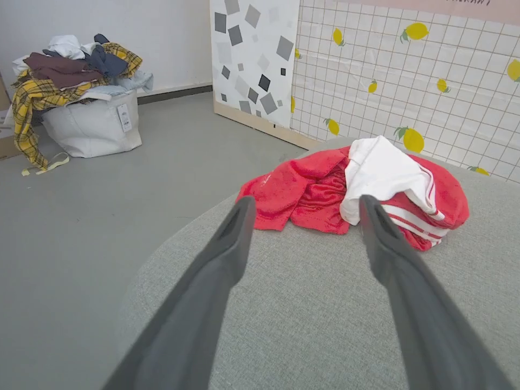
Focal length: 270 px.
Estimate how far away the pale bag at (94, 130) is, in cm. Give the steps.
Real size ≈ 22.1 cm
Edges: (88, 103), (100, 156)
Size in pixels = √((100 − 88)² + (156 − 103)²) = 54 px
Distance = focal length × real size ÷ size in pixels = 270 × 22.1 ÷ 54 = 110.5 cm
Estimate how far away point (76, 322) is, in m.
0.557
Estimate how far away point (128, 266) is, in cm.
67.7
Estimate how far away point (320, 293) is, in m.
0.241
